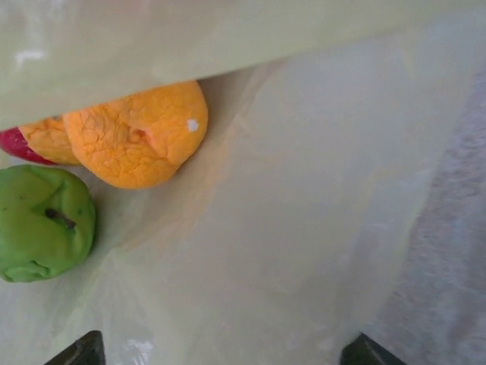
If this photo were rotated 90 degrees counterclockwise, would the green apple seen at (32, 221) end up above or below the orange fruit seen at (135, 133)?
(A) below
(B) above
A
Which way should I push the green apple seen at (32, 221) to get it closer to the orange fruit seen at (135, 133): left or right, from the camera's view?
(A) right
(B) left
A
